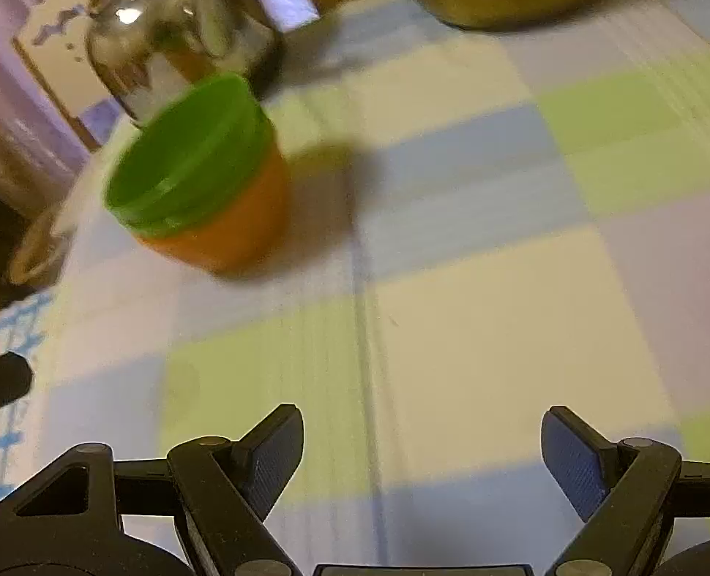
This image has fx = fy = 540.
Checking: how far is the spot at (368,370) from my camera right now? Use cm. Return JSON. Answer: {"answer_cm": 35.3}
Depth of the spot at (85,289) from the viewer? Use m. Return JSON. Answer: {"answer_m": 0.568}
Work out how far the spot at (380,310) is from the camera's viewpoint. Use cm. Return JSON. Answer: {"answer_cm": 37.5}
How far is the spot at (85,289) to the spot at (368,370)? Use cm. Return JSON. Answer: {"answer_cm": 38.5}
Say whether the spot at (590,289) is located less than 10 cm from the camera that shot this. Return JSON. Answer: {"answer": false}
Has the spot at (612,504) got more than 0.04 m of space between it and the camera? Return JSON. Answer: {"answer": true}
